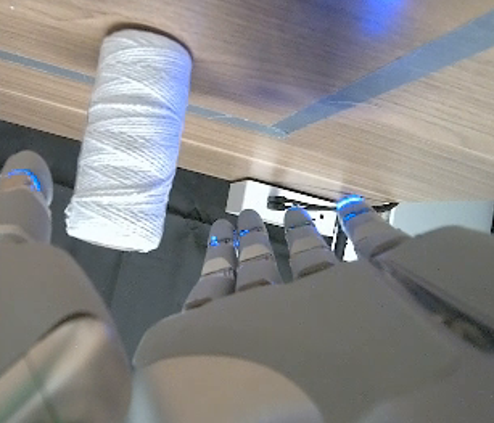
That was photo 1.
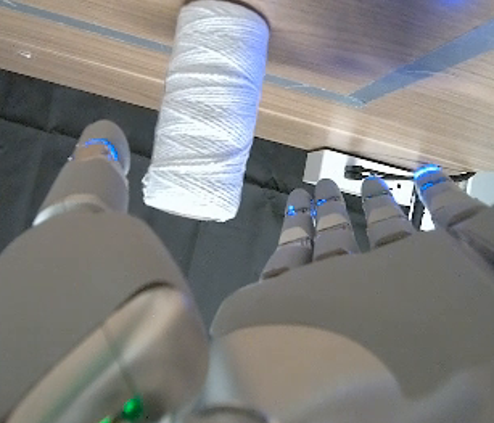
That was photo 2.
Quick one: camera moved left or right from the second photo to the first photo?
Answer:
right
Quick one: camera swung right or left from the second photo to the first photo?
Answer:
right
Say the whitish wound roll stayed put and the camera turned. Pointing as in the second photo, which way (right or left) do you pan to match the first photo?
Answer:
right
